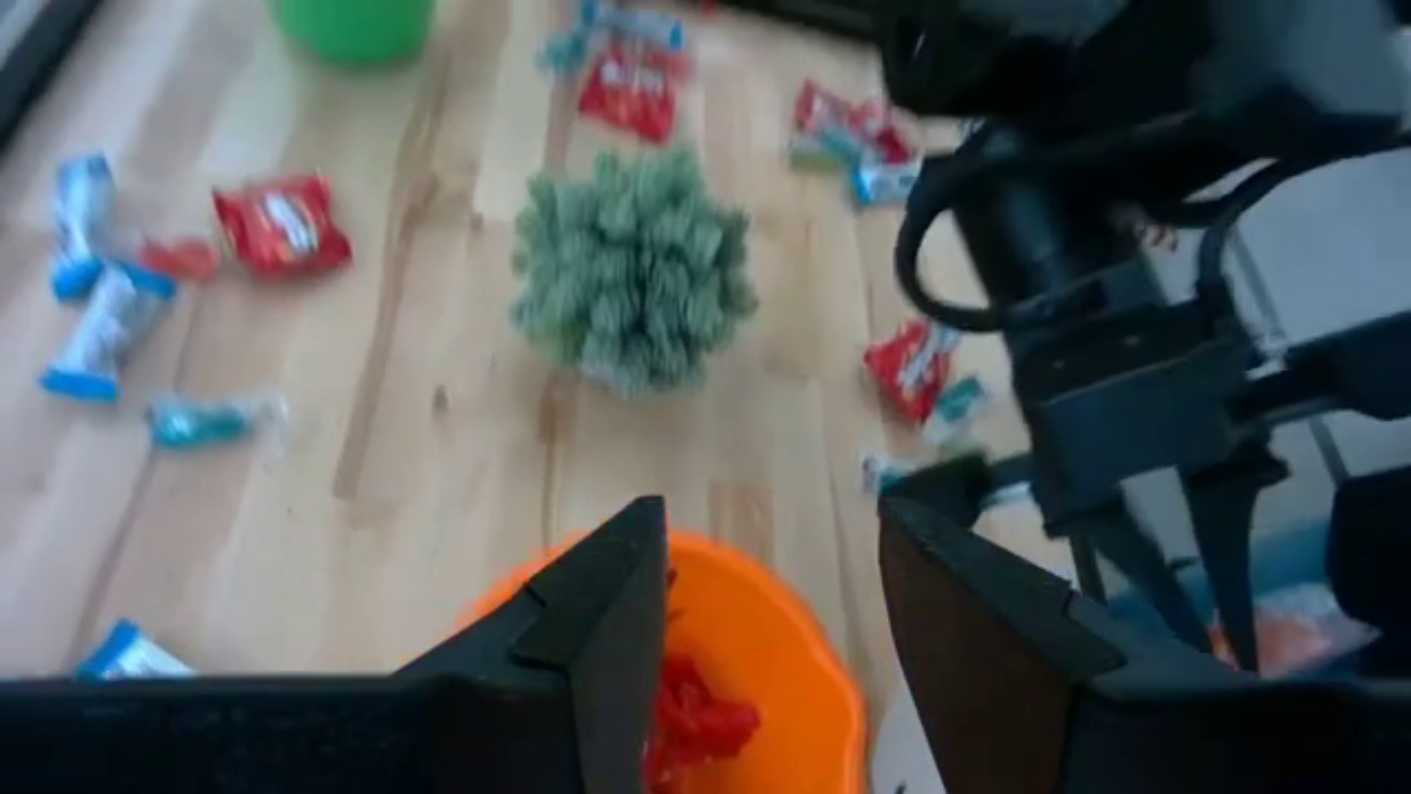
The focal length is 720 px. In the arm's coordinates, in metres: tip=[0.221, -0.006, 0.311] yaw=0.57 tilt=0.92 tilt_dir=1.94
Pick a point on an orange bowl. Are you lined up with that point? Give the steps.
Orange bowl: at (741, 627)
Spot straight below the gripper: (580, 747)
Gap right in the image ≈ 0.060 m
Gap up in the image ≈ 0.042 m
Image right, in the arm's axes = (cos(yaw), sin(yaw)) = (cos(0.57), sin(0.57)) = (0.842, 0.540)
Image up, in the arm's axes = (-sin(yaw), cos(yaw)) = (-0.540, 0.842)
Move = gap right * image right + gap up * image up = 0.060 * (0.842, 0.540) + 0.042 * (-0.540, 0.842) = (0.028, 0.068) m
Goal = tip + move = (0.221, -0.006) + (0.028, 0.068) = (0.249, 0.062) m
Length of the move = sqrt(0.028^2 + 0.068^2) = 0.074 m
Lined up (within 0.02 m)? 0.074 >= 0.02, so no
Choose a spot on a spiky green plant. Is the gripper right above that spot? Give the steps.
Spiky green plant: at (633, 305)
Spot straight below the gripper: (580, 747)
Gap right in the image ≈ -0.002 m
Gap up in the image ≈ 0.203 m
Image right, in the arm's axes = (cos(yaw), sin(yaw)) = (cos(0.57), sin(0.57)) = (0.842, 0.540)
Image up, in the arm's axes = (-sin(yaw), cos(yaw)) = (-0.540, 0.842)
Move = gap right * image right + gap up * image up = -0.002 * (0.842, 0.540) + 0.203 * (-0.540, 0.842) = (-0.111, 0.170) m
Goal = tip + move = (0.221, -0.006) + (-0.111, 0.170) = (0.110, 0.164) m
Length of the move = sqrt((-0.111)^2 + 0.170^2) = 0.203 m
Lined up (within 0.02 m)? 0.203 >= 0.02, so no
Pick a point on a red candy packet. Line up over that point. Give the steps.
Red candy packet: at (909, 360)
Spot straight below the gripper: (580, 747)
Gap right in the image ≈ 0.210 m
Gap up in the image ≈ 0.260 m
Image right, in the arm's axes = (cos(yaw), sin(yaw)) = (cos(0.57), sin(0.57)) = (0.842, 0.540)
Image up, in the arm's axes = (-sin(yaw), cos(yaw)) = (-0.540, 0.842)
Move = gap right * image right + gap up * image up = 0.210 * (0.842, 0.540) + 0.260 * (-0.540, 0.842) = (0.036, 0.332) m
Goal = tip + move = (0.221, -0.006) + (0.036, 0.332) = (0.257, 0.326) m
Length of the move = sqrt(0.036^2 + 0.332^2) = 0.334 m
Lined up to begin with (within 0.02 m)? 0.334 >= 0.02, so no
